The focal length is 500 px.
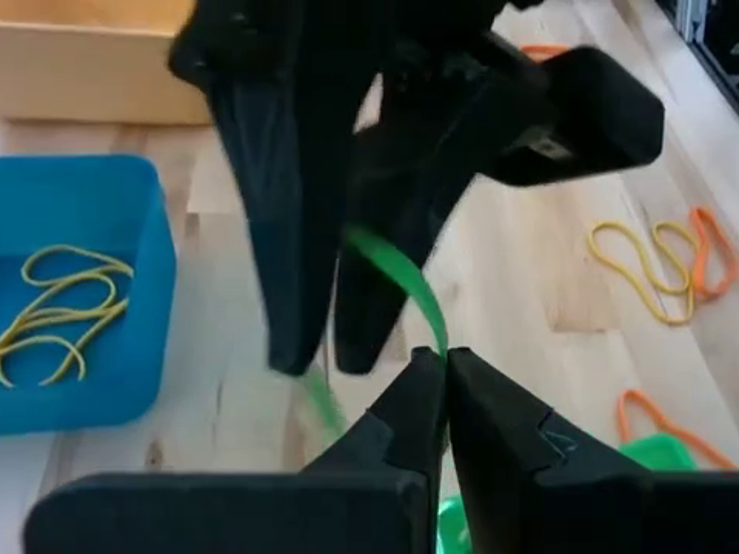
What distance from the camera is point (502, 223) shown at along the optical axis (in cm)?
33.4

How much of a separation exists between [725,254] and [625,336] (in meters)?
0.11

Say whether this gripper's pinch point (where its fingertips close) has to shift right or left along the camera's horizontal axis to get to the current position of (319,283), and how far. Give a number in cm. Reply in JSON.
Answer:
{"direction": "left", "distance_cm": 2.7}

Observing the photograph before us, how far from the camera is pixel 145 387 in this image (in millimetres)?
240

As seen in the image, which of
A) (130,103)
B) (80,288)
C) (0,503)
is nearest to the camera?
(0,503)

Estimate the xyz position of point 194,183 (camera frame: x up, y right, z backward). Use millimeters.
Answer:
(62, -116, -340)

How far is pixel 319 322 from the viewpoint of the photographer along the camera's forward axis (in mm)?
107

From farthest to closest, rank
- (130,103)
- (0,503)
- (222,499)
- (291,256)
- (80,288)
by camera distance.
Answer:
1. (130,103)
2. (80,288)
3. (0,503)
4. (291,256)
5. (222,499)

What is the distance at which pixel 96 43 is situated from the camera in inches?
11.97

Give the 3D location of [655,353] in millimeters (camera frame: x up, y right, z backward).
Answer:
(-45, 169, -283)

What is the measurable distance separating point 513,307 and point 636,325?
0.08 metres

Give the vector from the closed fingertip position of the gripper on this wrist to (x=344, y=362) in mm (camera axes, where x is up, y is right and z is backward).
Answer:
(0, -23, -12)

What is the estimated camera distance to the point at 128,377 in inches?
8.60

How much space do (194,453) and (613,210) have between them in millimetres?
308

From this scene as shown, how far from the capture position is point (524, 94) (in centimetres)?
11.5

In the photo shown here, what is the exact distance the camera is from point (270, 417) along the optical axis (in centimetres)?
25.5

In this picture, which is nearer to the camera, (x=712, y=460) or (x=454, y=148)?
(x=454, y=148)

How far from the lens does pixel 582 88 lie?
0.13m

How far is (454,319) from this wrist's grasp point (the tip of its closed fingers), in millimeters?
185

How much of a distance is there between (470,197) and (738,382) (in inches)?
7.82

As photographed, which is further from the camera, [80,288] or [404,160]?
[80,288]

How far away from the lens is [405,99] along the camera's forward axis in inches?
5.13

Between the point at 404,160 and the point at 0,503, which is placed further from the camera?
the point at 0,503

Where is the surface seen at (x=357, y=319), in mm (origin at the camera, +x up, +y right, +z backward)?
(-10, -3, -119)

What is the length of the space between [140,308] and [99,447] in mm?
74

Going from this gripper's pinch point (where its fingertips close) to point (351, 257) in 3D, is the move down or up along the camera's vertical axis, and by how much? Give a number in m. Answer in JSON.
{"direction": "up", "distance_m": 0.025}

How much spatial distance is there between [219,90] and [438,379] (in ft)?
0.27
